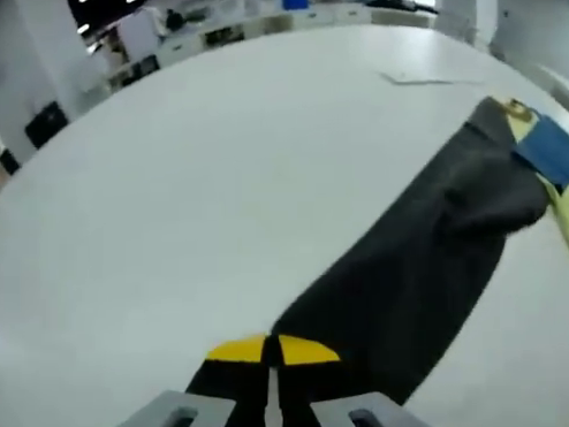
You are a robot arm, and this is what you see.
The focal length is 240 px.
Q1. In terms of distance to the camera, which is greater: the spot at pixel (380, 73) or the dark sleeve located at (410, 273)? Tell me briefly.
A1. It's the spot at pixel (380, 73).

Q2. what is distance between the spot at pixel (98, 117) and the dark sleeve located at (410, 273)
Use millimetres. Tell me briefly.
A2. I'd say 756 millimetres.

Q3. Looking at this photo, is the spot at pixel (182, 70) or the spot at pixel (251, 264) farther from where the picture was taken? Tell me briefly.
A3. The spot at pixel (182, 70) lies farther out.

Q4. Any idea how far the spot at pixel (290, 262) is from the spot at pixel (234, 218) in millimetres? Tell me briefly.
A4. My estimate is 58 millimetres.

Q5. Say which is nearer to the lens: the spot at pixel (98, 117) or the spot at pixel (230, 37). Tell me briefly.
A5. Looks like the spot at pixel (98, 117).

Q6. Can you see whether the spot at pixel (234, 218) or the spot at pixel (290, 262) is farther from the camera? Tell me briefly.
A6. The spot at pixel (234, 218) is the farther one.

Q7. Checking: how far is the spot at pixel (230, 37) from the spot at pixel (380, 73) in millimetres? Tell me briefly.
A7. My estimate is 4502 millimetres.

